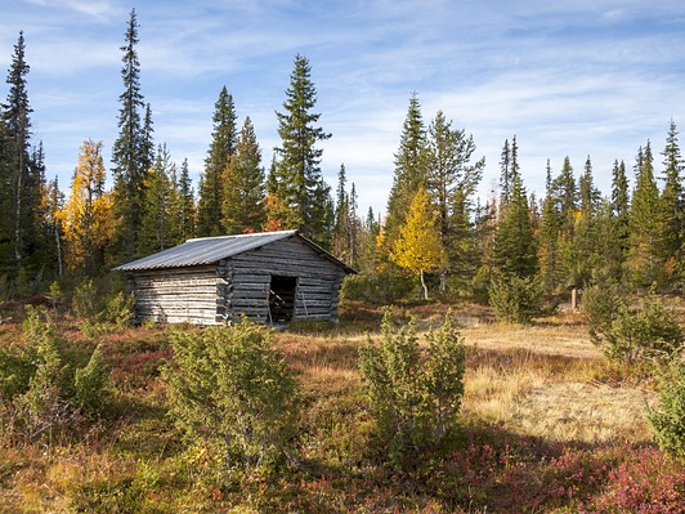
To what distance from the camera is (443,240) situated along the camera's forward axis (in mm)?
34981

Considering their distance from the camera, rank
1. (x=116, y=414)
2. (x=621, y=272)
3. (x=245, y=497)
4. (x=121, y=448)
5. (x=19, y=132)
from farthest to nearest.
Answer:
(x=621, y=272)
(x=19, y=132)
(x=116, y=414)
(x=121, y=448)
(x=245, y=497)

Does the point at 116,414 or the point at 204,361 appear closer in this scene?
the point at 204,361

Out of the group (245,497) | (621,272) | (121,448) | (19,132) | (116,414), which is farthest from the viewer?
(621,272)

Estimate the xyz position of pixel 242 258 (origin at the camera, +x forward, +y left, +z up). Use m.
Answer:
(20.28, 4.06, -0.05)

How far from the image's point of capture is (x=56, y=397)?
761 cm

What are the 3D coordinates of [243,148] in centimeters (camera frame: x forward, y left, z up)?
(4344, 859, 946)

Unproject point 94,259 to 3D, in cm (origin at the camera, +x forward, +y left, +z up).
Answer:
(3983, 1972, -20)

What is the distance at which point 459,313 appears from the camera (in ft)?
87.4

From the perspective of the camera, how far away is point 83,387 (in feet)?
26.7

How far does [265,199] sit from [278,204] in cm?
631

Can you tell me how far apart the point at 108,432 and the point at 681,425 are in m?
7.91

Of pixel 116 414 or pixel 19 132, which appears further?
pixel 19 132

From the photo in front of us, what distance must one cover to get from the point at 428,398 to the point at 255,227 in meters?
34.9

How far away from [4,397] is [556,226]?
61977 millimetres

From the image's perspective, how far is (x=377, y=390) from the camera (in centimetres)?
737

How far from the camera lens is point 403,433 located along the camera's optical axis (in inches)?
283

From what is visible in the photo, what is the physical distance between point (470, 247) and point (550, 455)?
30430mm

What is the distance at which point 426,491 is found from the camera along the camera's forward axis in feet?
21.2

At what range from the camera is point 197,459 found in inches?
264

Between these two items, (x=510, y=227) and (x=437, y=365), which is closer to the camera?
(x=437, y=365)

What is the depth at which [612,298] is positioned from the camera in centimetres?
1732

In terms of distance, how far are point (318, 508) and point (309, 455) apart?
4.43 feet
